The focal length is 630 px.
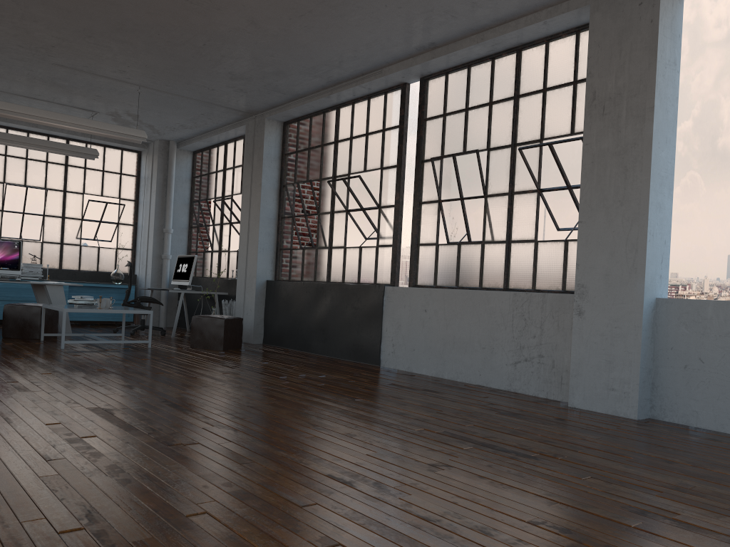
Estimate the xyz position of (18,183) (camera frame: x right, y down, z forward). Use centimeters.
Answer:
(-570, -177, 1038)

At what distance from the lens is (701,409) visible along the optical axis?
4365 mm

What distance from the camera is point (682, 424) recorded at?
14.6ft

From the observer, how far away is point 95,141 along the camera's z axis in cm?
1098

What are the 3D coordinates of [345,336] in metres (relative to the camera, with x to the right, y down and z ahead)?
(-0.23, 0.54, 7.47)

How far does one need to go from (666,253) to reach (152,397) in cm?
386

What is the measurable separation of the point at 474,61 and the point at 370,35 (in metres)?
1.07

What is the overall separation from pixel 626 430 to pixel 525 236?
84.9 inches

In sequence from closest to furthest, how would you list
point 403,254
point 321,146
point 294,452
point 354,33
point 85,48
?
point 294,452, point 354,33, point 85,48, point 321,146, point 403,254

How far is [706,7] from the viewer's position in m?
30.8

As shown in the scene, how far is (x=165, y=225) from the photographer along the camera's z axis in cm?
1103

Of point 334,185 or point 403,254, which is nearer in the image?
point 334,185

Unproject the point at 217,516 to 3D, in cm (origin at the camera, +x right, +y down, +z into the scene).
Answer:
(-51, 78, 219)

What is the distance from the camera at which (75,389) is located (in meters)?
4.51

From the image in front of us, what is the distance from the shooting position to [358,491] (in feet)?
8.35

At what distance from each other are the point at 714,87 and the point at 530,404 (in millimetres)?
31614

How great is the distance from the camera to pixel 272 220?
8966mm

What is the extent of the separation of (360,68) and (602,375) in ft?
13.8

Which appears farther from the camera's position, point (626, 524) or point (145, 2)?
point (145, 2)

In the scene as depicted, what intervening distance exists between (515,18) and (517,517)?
457 cm

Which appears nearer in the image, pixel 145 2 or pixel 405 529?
pixel 405 529

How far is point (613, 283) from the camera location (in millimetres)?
4711

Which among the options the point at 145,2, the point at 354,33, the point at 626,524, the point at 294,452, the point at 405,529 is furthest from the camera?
the point at 354,33
